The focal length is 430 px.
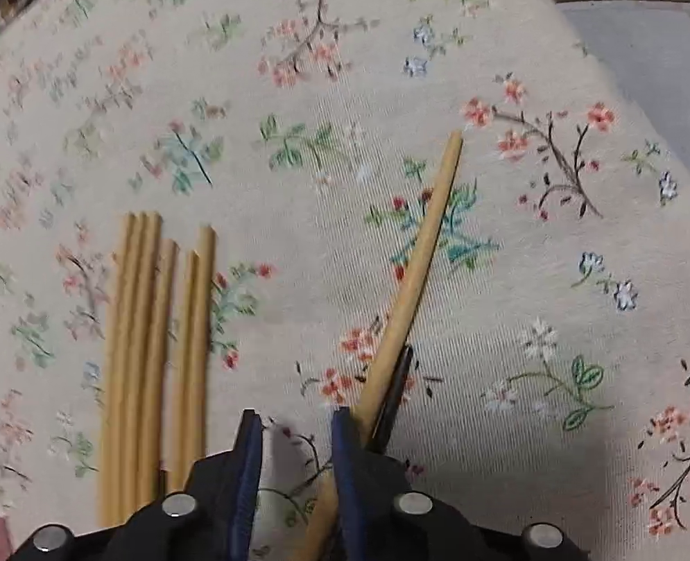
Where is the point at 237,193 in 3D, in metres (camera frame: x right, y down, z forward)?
(-0.041, -0.034, 0.161)

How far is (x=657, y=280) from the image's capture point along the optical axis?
0.365 ft

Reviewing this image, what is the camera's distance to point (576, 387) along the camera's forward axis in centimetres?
11.2

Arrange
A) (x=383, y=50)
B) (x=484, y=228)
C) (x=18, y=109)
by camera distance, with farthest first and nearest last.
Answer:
(x=18, y=109) → (x=383, y=50) → (x=484, y=228)

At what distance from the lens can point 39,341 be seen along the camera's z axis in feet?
0.58

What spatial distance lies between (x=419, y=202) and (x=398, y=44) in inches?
2.84

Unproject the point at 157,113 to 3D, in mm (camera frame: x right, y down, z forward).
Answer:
(-88, -84, 184)

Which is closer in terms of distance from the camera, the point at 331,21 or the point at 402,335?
the point at 402,335

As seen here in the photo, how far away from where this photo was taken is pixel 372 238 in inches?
5.60

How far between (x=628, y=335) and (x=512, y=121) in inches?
3.18

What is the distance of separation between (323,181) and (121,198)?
99 mm

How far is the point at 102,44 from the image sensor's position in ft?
0.70

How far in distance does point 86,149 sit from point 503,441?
236mm

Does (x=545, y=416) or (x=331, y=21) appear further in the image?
(x=331, y=21)

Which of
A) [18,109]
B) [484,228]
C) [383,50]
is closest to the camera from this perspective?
[484,228]

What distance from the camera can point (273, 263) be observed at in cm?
15.0

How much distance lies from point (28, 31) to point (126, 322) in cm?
33.2

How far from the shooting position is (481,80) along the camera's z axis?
0.14 metres

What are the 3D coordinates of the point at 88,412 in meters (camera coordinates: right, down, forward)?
(-0.114, 0.058, 0.160)

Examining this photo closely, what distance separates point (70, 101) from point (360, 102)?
7.44 inches

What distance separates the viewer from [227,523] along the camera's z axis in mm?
71

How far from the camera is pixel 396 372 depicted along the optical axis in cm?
12.9
